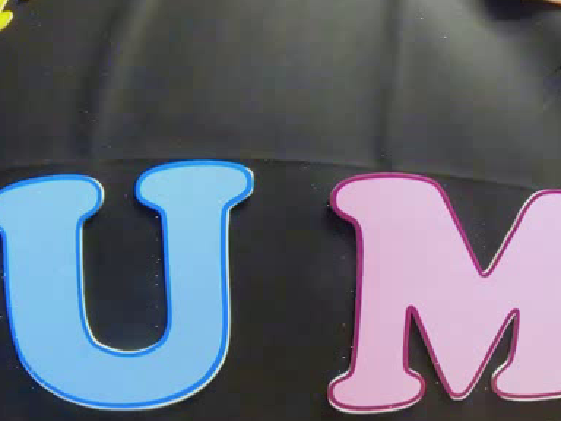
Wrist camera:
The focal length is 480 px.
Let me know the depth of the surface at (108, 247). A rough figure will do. 51 cm
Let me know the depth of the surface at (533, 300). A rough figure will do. 50 cm
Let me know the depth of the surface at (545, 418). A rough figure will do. 49 cm
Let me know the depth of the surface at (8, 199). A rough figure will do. 52 cm
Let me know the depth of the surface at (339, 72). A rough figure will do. 56 cm
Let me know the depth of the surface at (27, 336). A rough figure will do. 49 cm
